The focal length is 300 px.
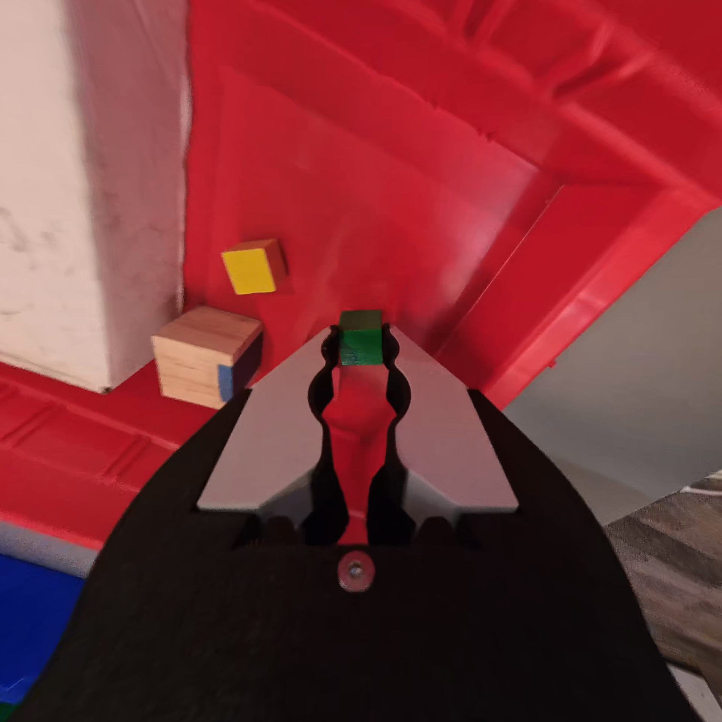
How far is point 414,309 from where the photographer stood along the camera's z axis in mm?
161

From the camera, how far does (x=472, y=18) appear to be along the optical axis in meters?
0.060

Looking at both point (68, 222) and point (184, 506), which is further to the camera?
point (68, 222)

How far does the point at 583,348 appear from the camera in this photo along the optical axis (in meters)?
0.164

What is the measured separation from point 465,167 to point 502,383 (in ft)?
0.293

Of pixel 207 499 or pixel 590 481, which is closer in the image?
pixel 207 499

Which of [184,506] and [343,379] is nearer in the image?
[184,506]

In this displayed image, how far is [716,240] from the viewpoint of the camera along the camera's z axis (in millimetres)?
129

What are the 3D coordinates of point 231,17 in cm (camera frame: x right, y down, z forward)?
(-4.6, -12.1, 10.7)

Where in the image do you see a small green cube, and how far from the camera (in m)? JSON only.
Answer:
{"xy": [360, 346], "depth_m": 0.138}

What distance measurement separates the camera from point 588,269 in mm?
96

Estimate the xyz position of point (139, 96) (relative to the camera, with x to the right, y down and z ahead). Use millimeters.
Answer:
(-74, -88, 101)

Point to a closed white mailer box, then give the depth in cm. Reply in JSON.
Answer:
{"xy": [78, 195], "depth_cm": 9.7}

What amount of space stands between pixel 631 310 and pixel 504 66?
13.6 cm

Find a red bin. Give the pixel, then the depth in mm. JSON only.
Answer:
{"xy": [390, 176], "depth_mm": 128}

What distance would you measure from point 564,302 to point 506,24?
0.075 meters

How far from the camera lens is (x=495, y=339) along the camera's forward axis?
12.9 cm

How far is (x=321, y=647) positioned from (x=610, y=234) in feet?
0.405

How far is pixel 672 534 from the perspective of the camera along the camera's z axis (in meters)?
1.249

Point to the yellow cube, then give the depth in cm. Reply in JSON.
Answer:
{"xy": [252, 269], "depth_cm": 13.8}

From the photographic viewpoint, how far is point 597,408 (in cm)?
18.4
